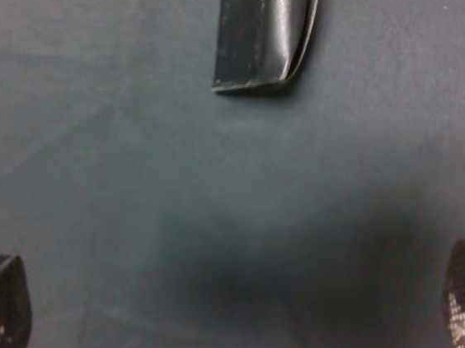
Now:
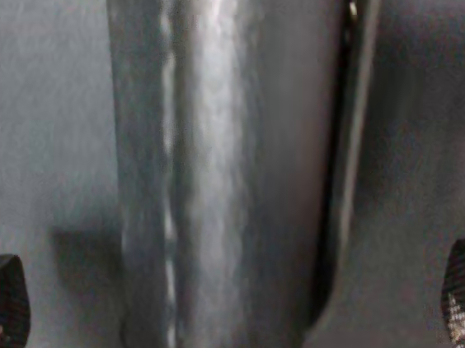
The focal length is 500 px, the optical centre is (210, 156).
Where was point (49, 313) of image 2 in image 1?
[174, 92]
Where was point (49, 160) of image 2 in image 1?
[185, 7]
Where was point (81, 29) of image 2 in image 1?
out of view
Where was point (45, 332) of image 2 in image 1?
[171, 104]
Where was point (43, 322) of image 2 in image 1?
[170, 98]
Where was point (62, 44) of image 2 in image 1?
out of view
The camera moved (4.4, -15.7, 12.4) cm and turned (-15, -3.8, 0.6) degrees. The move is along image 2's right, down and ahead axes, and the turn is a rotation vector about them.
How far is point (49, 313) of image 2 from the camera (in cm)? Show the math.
Match in image 1: (174, 92)
Lens distortion: small
With the camera's turn undone = (174, 92) rotated by (15, 3.8, -0.6) degrees = (205, -48)
Shift in y = -48 - 313 = -361 px
Pixels from centre = -48 - 156 = -204 px
Depth = (focal length * move down - pixels from centre * move ahead) / shift = (500 * (-15.7) - (-204) * 12.4) / (-361) = (-7850 - (-2529.6)) / (-361) = -5320.4 / (-361) = 14.7 cm
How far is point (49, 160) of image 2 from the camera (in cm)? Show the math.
Match in image 1: (185, 7)
Lens distortion: small
With the camera's turn undone = (185, 7) rotated by (15, 3.8, -0.6) degrees = (215, -151)
Shift in y = -151 - 160 = -311 px
Pixels from centre = -151 - 156 = -307 px
Depth = (focal length * move down - pixels from centre * move ahead) / shift = (500 * (-15.7) - (-307) * 12.4) / (-311) = (-7850 - (-3806.8)) / (-311) = -4043.2 / (-311) = 13.0 cm
